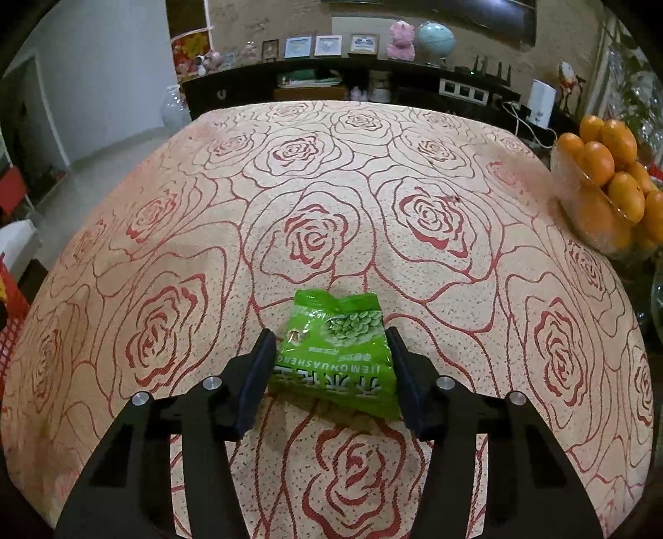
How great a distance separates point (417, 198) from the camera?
0.20 m

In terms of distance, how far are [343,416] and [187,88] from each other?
1.54 m

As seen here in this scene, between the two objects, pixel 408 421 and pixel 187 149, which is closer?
pixel 408 421

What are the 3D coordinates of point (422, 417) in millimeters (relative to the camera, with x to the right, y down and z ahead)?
(28, 43, 64)

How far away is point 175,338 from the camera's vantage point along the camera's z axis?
12.6 cm

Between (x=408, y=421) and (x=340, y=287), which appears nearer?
(x=408, y=421)

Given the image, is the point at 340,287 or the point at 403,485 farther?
the point at 340,287

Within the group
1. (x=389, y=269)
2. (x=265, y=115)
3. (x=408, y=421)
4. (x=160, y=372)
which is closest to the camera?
(x=408, y=421)

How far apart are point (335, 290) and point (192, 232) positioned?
0.411ft

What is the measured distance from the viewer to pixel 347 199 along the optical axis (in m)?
0.20

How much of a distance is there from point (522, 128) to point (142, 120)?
2.73 metres

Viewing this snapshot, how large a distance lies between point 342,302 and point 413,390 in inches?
2.36

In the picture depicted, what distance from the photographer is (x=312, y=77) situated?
0.98m

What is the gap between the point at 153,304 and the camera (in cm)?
14.0

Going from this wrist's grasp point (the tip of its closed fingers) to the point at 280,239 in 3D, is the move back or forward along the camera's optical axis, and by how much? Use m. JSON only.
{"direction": "forward", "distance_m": 0.044}

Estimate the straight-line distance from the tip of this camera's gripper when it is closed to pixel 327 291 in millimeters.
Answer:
31

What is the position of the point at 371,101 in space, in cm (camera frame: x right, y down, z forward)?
(22.5, -90.6, 111.8)

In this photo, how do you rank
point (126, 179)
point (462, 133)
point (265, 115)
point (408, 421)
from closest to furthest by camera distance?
point (408, 421) → point (126, 179) → point (462, 133) → point (265, 115)

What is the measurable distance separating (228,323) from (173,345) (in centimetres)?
3.8

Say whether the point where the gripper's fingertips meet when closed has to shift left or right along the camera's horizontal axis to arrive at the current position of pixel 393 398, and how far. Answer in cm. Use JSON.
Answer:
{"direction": "right", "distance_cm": 2.4}

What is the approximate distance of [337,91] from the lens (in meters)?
1.00

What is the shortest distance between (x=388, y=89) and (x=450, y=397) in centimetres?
138.2

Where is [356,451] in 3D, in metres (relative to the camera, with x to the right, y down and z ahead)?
(0.012, 0.078, 0.092)

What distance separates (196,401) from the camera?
0.210ft

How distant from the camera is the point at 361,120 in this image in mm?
330

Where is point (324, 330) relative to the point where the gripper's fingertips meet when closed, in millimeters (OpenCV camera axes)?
(-3, -10, -14)

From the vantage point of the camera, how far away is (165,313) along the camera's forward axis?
13.6 centimetres
